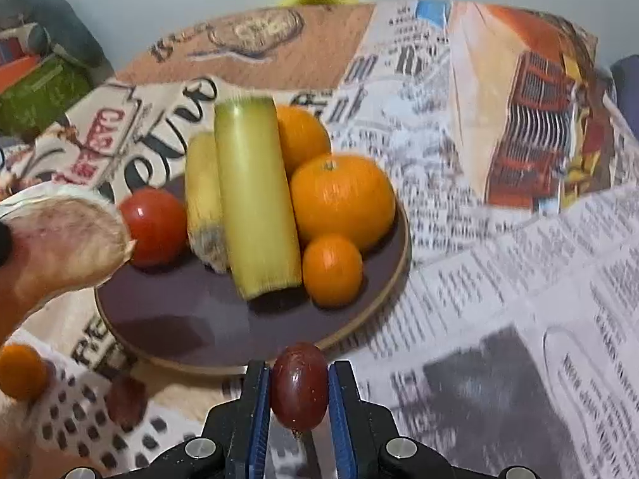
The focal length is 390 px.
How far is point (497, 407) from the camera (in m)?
0.156
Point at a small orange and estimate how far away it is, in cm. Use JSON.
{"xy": [19, 369], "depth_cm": 19.1}
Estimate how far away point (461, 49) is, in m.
0.336
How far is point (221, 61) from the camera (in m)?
0.425
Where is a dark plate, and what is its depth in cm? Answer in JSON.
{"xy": [184, 315], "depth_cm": 21.8}
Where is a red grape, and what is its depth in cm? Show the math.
Location: (297, 375)
Endpoints: (299, 343), (299, 433)
Span in the image = 433 − 343 = 90 px
True span ≈ 2.8 cm
Distance from the camera = focal length × true span / span in the image = 390 × 2.8 / 90 = 12.1 cm
